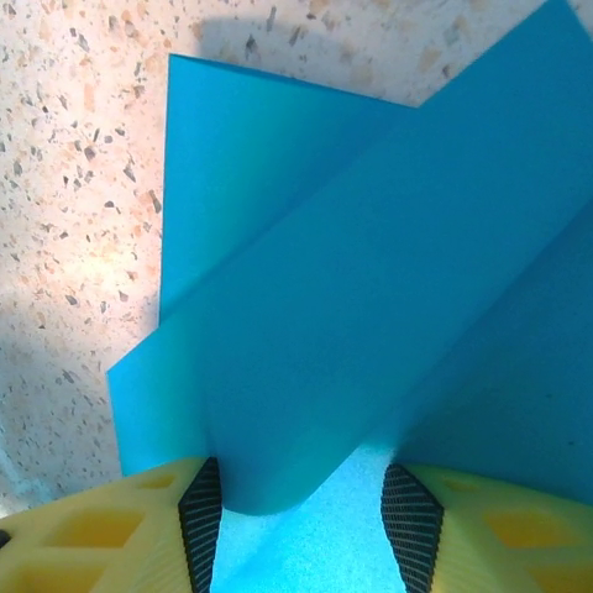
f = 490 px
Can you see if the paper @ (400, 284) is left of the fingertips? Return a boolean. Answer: false
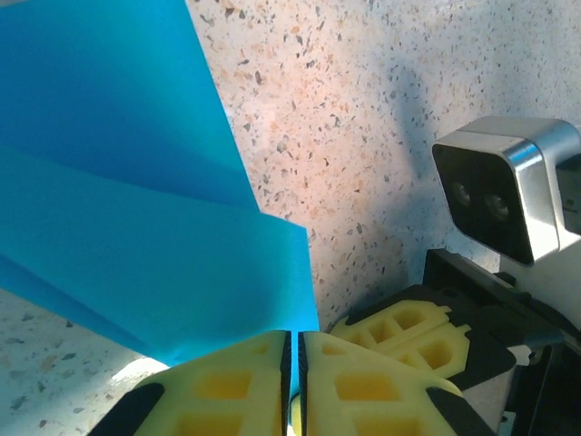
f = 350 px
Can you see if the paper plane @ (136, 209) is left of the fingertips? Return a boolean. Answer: true
